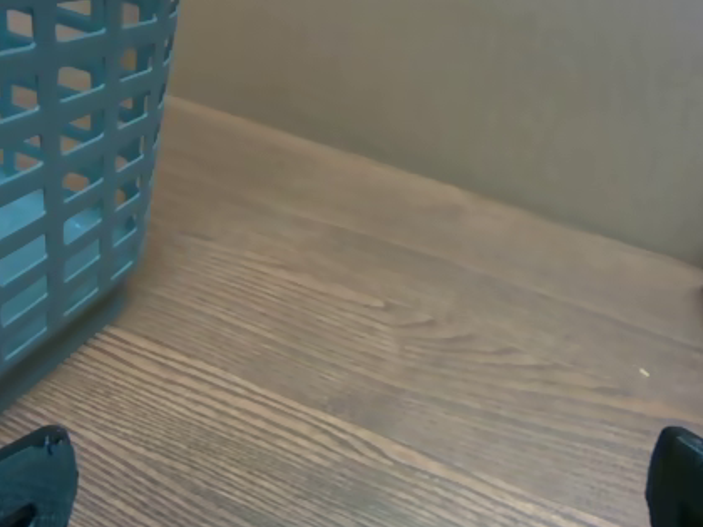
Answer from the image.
**Question:** Say whether the point at (203, 188) sits closer to the lens than the point at (129, 472) does. Write 1 for yes and 0 for no.
**Answer:** 0

**Question:** What's the spatial distance between the point at (521, 156) and the point at (203, 188)? Report lengths in cm. Reply in plain English.
**Answer:** distance from the point at (521, 156) to the point at (203, 188) is roughly 33.0 cm

**Question:** From the camera, how far is the point at (99, 492)? Report lengths in cm. Reply in plain English.
**Answer:** The point at (99, 492) has a depth from the camera of 24.8 cm.

